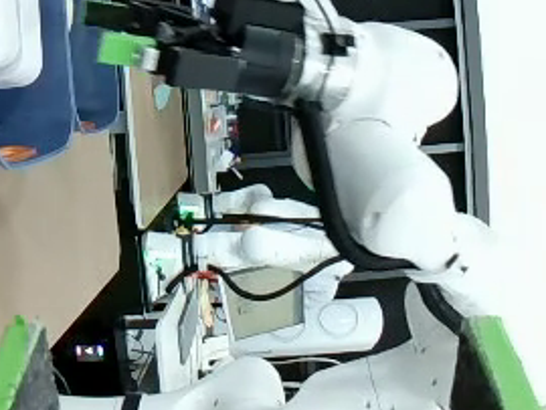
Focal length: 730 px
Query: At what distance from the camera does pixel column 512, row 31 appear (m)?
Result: 4.265 meters
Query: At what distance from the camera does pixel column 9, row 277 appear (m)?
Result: 0.682 meters
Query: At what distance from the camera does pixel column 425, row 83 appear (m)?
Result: 0.578 meters
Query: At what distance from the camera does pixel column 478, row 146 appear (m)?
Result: 4.507 meters
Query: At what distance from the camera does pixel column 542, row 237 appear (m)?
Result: 4.423 meters
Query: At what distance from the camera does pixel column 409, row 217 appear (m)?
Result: 0.541 meters
